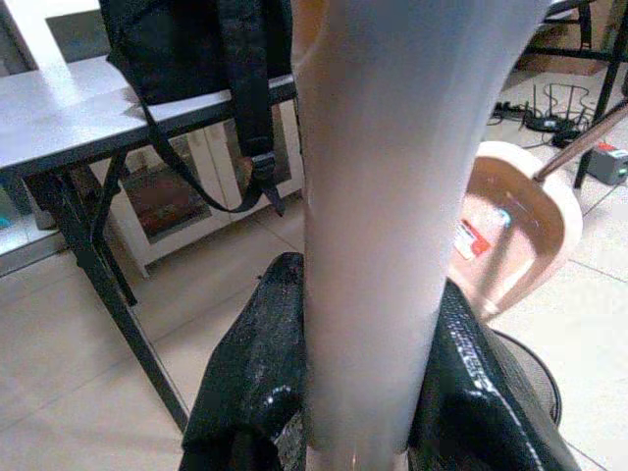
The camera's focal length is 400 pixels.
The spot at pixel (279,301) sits 2.7 inches from the camera.
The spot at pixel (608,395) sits 31.0 inches from the camera.
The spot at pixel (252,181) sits 19.9 inches from the camera.
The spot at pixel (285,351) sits 2.4 inches from the camera.
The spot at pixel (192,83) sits 19.6 inches from the camera.
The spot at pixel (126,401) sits 35.1 inches from the camera.
